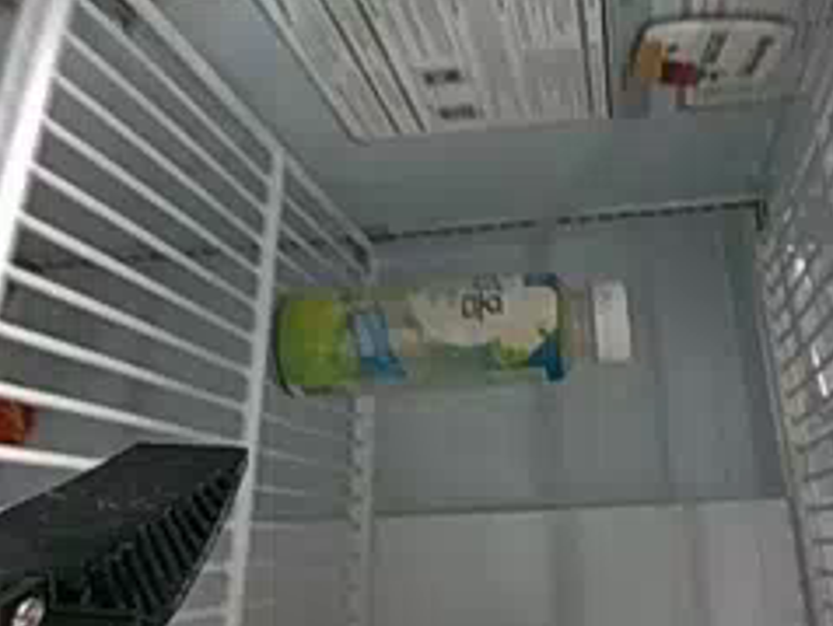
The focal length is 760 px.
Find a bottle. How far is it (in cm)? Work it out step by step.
Location: (495, 330)
Edges: (278, 346), (627, 320)
Size in pixels = √((627 - 278)² + (346 - 320)²) = 350 px
Physical size ≈ 17.3 cm
Depth = focal length × physical size / size in pixels = 760 × 17.3 / 350 = 37.6 cm
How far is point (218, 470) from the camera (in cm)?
15.6
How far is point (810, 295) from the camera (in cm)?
39.9
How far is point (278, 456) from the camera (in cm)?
39.2
